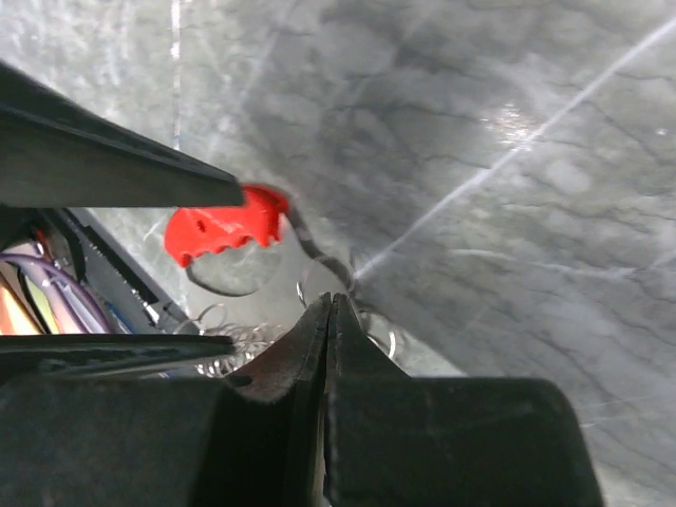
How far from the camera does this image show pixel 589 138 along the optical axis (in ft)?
0.29

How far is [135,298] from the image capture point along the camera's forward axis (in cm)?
32.9

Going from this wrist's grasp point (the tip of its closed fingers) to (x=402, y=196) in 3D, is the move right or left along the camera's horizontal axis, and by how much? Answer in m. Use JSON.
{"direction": "right", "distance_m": 0.023}

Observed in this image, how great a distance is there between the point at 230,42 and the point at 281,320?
0.12 meters

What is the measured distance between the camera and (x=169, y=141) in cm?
20.2

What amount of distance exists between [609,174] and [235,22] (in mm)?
126

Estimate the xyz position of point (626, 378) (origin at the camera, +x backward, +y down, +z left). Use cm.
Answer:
(-10.5, 3.3, -7.2)

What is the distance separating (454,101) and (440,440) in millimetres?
93

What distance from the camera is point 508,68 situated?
9.4 cm

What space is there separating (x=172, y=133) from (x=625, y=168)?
18.4 cm

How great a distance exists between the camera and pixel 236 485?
40 millimetres

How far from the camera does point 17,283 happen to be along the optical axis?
2.170ft

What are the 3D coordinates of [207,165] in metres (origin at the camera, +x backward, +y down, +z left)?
(-0.117, -0.024, 0.039)

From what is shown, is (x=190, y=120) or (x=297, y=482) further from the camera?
(x=190, y=120)

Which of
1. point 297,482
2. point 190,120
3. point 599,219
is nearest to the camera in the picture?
point 297,482

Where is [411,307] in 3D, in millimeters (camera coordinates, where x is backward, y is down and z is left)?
(-144, 20, -23)

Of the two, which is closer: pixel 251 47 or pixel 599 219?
pixel 599 219

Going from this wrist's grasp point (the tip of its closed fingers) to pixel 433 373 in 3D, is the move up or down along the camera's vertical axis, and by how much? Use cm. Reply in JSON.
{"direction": "down", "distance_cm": 2.6}

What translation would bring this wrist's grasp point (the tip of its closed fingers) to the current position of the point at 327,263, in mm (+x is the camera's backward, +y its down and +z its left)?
(-14, -14, 2)

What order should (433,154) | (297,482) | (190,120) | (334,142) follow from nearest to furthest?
(297,482) < (433,154) < (334,142) < (190,120)

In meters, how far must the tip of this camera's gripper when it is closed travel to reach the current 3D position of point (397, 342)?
0.03

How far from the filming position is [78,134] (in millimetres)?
94

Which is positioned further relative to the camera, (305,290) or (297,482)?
(305,290)

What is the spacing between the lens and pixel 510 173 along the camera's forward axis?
4.07 inches

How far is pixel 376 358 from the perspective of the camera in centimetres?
8.8

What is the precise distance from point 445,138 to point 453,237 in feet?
0.09

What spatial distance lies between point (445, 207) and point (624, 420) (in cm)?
7.5
